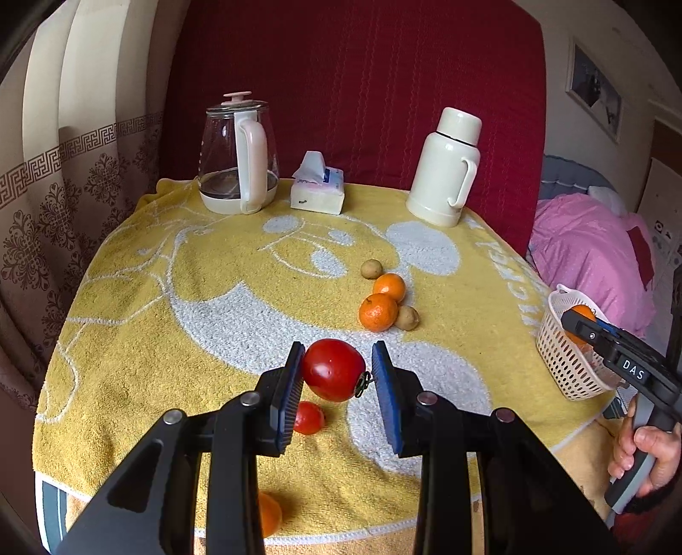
Query: What depth would a depth sensor at the camera report for point (408, 115) in cm?
Result: approximately 84.0 cm
Query: Length of the straight line joining point (373, 82) and point (258, 215) in cm?
Result: approximately 77.1 cm
Query: How far off is point (331, 57) from whoever took this picture in cm?
Result: approximately 70.5 cm
Query: Depth estimate for point (373, 82), please. Measure in cm.
Result: approximately 76.9 cm
Query: depth of point (441, 124)
Measure in cm.
Result: approximately 42.2 cm
Query: Say how much deeper point (435, 222) sits than point (461, 133). Measure in cm.
Result: approximately 10.4 cm
Query: What distance is there between point (435, 222) and point (461, 133) in cm?
Result: approximately 19.4 cm
